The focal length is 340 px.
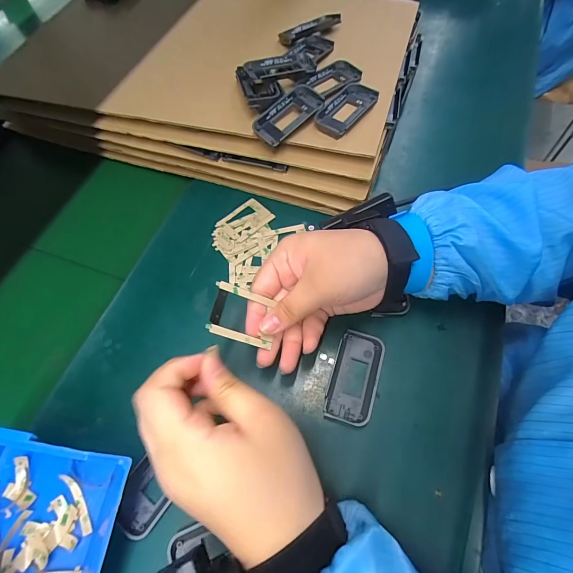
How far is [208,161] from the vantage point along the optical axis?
1.244ft

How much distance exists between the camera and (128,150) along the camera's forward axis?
16.35 inches

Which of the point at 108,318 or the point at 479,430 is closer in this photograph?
the point at 479,430

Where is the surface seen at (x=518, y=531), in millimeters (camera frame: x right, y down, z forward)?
(130, 137, 190)

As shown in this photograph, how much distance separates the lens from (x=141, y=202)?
1.391ft

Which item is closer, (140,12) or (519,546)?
(519,546)

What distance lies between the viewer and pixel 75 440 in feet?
0.906

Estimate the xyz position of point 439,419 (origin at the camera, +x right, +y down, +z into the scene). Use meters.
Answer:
(0.123, 0.107, 0.273)

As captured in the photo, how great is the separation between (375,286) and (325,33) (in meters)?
0.350

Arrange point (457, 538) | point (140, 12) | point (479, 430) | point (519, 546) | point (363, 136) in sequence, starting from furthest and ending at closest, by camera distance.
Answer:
point (140, 12), point (363, 136), point (479, 430), point (457, 538), point (519, 546)

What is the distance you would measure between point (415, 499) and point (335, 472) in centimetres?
6.1

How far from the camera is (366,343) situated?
302 millimetres

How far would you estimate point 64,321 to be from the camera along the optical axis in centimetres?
35.0

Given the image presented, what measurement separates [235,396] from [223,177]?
26.5cm

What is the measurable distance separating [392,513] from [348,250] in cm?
19.6

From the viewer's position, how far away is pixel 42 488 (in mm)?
259

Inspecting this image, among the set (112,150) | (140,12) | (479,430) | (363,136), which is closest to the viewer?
(479,430)

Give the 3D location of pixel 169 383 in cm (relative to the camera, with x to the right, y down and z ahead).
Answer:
(-6.8, 5.6, 19.7)

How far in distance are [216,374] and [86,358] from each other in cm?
16.4

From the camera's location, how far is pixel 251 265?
34.6cm

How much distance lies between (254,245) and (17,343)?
25.4 centimetres

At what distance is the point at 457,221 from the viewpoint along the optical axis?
24.9 centimetres

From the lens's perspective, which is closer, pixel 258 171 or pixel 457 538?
pixel 457 538
